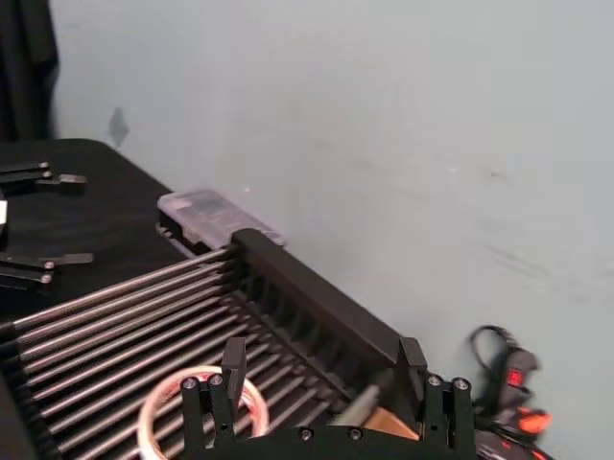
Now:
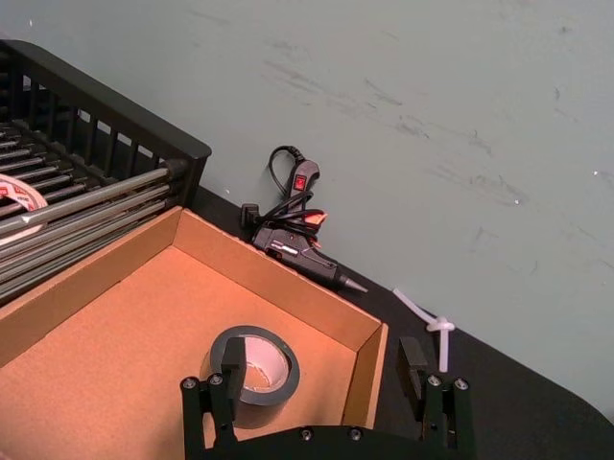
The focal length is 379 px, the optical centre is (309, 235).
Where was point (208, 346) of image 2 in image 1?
out of view
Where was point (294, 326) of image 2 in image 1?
out of view
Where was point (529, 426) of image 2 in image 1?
out of view
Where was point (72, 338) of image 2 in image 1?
out of view
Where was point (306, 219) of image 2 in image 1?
[523, 425]
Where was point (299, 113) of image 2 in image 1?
[512, 295]
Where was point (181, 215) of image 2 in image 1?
[385, 418]
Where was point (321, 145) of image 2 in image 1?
[540, 331]
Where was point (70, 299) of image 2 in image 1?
out of view
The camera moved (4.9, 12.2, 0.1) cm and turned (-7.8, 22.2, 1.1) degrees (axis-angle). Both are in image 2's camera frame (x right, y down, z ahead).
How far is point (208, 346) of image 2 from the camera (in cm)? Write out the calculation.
Same point in image 1: out of view, so can't triangulate
Estimated depth ≈ 26.5 cm
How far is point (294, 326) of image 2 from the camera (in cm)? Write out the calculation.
Same point in image 1: out of view, so can't triangulate
Estimated depth ≈ 31.6 cm
